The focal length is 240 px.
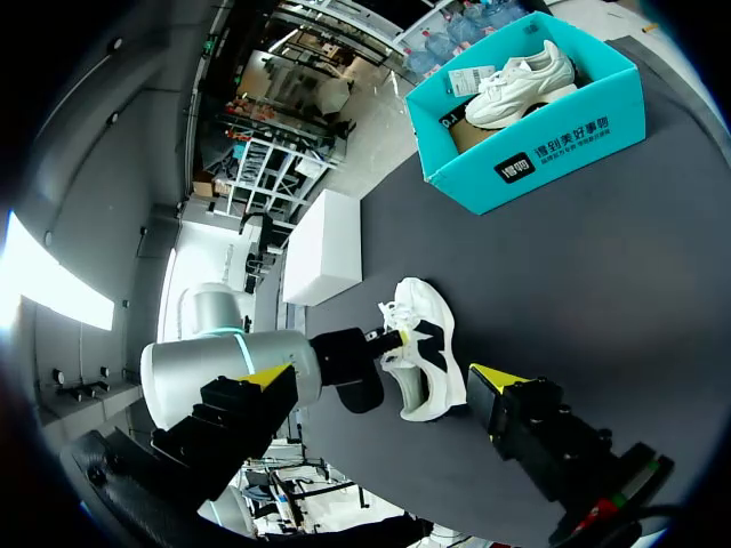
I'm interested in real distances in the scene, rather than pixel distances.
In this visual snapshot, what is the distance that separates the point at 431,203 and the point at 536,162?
0.962ft

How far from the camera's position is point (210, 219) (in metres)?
3.83

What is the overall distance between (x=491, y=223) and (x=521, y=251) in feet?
0.28

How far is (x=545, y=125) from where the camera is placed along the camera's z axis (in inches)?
8.17

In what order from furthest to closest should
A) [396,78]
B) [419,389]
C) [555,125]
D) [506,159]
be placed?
[396,78], [419,389], [506,159], [555,125]

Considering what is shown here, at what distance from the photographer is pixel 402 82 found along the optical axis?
7.479 ft

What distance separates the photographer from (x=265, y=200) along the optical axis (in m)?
4.22

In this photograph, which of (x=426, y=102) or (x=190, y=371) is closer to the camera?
(x=190, y=371)

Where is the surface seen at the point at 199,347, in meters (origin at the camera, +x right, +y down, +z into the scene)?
(-0.174, 0.063, 0.172)

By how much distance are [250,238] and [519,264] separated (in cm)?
390.7

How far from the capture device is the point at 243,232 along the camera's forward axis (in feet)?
10.90

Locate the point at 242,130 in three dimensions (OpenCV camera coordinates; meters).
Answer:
(-1.890, -2.031, 2.359)

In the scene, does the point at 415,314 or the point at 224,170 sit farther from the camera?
the point at 224,170

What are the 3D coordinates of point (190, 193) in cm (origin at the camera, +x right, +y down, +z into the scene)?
(-400.3, -182.1, 354.5)

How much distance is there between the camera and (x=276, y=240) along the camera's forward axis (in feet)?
11.89

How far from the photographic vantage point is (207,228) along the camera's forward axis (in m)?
3.75

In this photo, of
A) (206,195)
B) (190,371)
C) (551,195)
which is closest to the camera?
(190,371)

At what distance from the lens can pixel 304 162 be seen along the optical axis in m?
3.14

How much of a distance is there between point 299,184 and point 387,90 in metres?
2.36

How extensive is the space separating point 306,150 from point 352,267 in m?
3.08

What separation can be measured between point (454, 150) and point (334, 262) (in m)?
0.44

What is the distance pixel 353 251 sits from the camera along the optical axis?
0.74m
